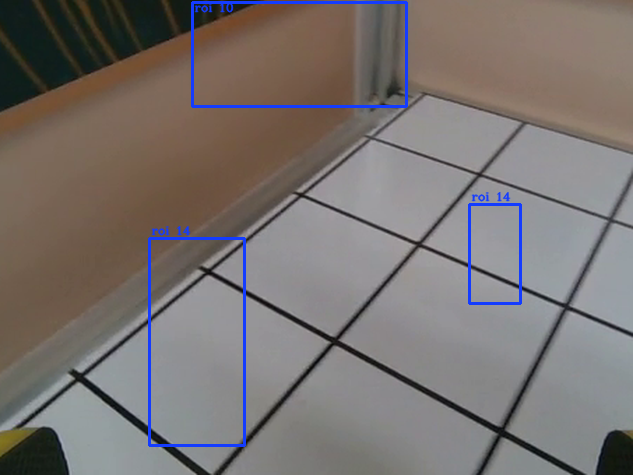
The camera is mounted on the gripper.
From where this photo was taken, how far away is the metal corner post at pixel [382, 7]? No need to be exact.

Estimated at 532 millimetres.

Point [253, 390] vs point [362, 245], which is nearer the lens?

Point [253, 390], by the look of it.

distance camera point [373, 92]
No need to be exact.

Close to 580 millimetres.

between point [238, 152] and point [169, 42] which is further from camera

Point [238, 152] is the more distant one.

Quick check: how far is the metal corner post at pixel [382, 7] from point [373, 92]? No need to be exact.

That's roughly 84 millimetres.

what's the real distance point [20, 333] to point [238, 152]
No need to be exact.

Around 209 millimetres, point to point.

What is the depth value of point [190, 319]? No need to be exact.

Looks like 327 millimetres.

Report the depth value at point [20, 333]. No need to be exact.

333 millimetres, roughly.

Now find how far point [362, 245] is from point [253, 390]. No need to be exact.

130 millimetres

